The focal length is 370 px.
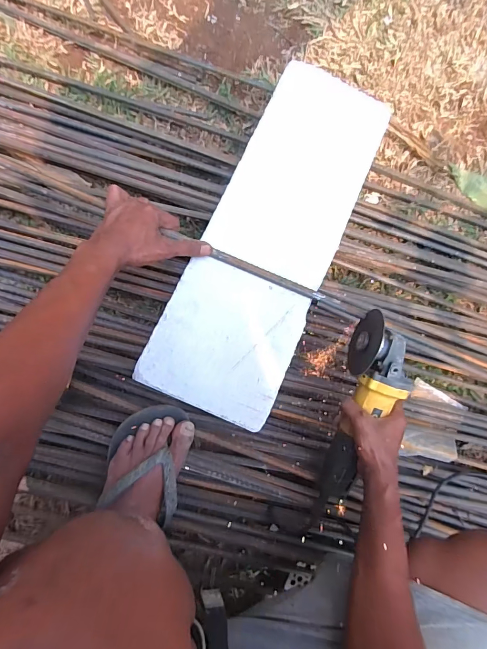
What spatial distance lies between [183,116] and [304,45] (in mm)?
326

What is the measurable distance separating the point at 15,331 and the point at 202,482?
1.368 feet

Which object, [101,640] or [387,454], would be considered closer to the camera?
[101,640]

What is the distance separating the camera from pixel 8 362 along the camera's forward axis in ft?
0.95

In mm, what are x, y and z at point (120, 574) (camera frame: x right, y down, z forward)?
(-54, 110, 162)

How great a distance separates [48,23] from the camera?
0.72m

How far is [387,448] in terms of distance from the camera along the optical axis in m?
0.51

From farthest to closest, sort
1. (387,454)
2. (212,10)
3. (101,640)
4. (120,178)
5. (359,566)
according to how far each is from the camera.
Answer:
1. (212,10)
2. (120,178)
3. (387,454)
4. (359,566)
5. (101,640)

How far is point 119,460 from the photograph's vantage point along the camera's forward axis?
550 mm

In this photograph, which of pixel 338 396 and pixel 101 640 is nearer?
pixel 101 640

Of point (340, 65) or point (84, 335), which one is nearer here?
point (84, 335)

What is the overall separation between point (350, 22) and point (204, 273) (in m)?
0.73

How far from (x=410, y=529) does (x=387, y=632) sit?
32.2 cm

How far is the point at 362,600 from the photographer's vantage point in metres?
0.41

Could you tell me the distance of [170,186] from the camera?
746 mm

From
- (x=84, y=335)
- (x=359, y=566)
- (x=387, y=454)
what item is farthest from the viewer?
(x=387, y=454)

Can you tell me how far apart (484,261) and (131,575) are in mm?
889

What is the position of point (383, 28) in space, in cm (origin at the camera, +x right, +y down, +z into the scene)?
(31.8, -66.9, 83.6)

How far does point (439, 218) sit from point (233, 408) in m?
0.65

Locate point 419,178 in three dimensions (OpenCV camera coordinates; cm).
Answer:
(39.4, -32.7, 82.6)

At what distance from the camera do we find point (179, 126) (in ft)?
2.51

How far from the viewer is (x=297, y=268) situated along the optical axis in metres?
0.59

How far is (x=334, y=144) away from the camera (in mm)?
637
